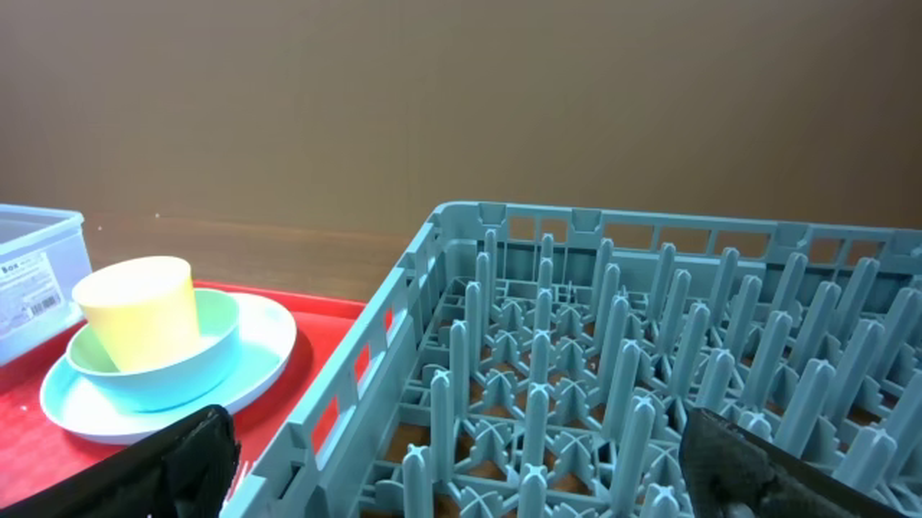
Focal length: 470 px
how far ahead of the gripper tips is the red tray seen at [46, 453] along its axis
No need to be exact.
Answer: 16 cm.
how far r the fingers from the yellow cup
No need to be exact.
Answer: 32 cm.
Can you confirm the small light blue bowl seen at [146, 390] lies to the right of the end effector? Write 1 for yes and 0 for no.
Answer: 0
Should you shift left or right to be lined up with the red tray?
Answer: Left.
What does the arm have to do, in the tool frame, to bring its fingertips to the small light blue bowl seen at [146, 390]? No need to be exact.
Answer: 21 cm left / 14 cm down / 18 cm forward.
